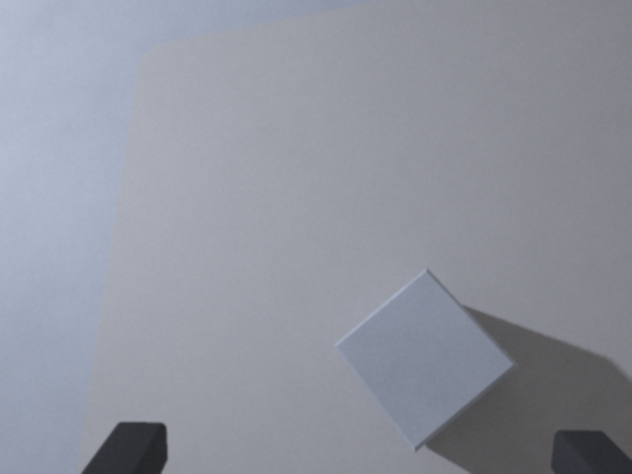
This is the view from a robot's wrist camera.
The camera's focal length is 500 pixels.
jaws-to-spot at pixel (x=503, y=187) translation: right by 78 mm; up by 47 mm; forward by 136 mm
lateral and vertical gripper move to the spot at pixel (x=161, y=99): left by 107 mm; up by 95 mm
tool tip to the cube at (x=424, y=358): 71 mm
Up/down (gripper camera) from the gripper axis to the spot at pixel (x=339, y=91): up
